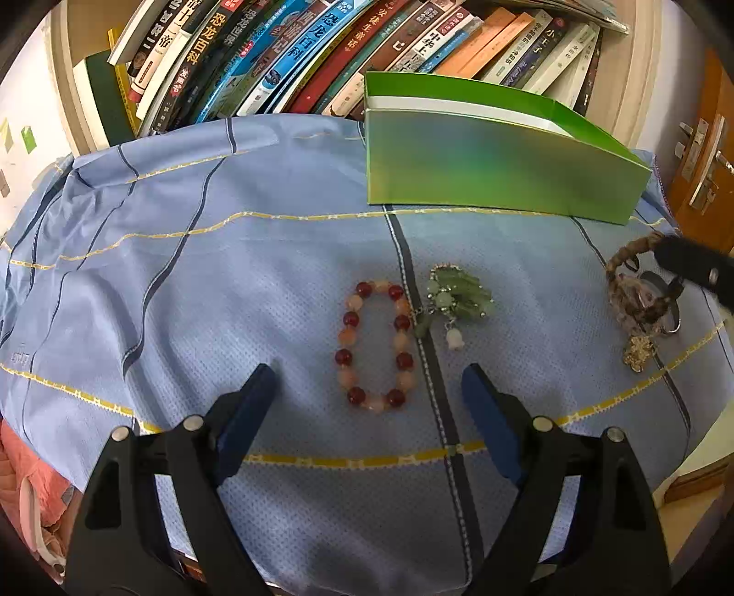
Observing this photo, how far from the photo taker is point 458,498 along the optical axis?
85mm

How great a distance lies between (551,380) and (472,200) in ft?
0.456

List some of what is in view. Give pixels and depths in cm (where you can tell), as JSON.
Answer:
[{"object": "gold pendant", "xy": [639, 352]}, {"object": "wooden door", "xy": [702, 151]}, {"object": "blue cloth", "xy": [184, 284], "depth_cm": 15.5}]

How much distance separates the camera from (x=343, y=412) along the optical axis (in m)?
0.111

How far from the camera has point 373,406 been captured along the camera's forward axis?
0.371 feet

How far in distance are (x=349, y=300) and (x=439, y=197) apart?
10.7 cm

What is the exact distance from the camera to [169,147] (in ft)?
0.866

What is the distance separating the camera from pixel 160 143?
253 millimetres

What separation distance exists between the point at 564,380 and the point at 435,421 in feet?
0.240

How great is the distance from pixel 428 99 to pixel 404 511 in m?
0.395

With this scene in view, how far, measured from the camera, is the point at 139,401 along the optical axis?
0.319 feet

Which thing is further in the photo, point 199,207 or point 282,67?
point 282,67

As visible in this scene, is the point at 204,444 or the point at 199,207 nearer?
the point at 204,444

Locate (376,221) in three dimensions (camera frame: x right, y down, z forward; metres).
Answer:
(0.007, -0.048, 0.189)

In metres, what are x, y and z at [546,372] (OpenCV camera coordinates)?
(0.091, 0.041, 0.118)

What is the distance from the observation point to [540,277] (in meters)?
0.157

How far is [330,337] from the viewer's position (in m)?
0.134

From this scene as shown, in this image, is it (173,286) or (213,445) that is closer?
(213,445)
